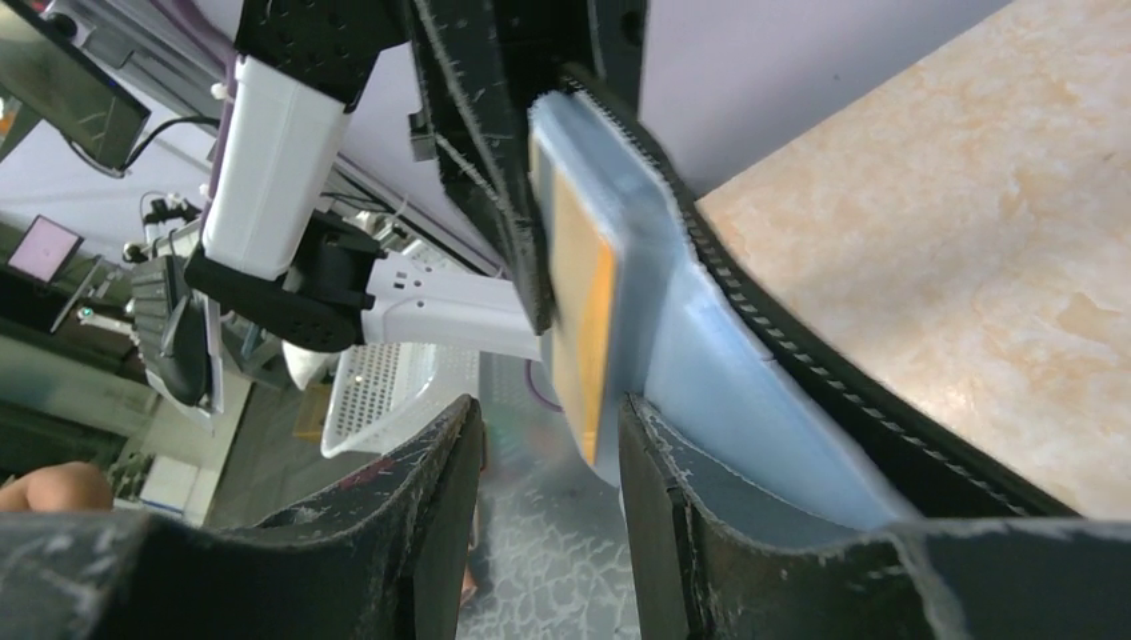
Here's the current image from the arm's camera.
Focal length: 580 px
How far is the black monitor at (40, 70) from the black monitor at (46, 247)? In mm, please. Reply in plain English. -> Just about 3254 millimeters.
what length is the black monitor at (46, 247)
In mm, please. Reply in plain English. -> I make the black monitor at (46, 247) about 303 millimeters.
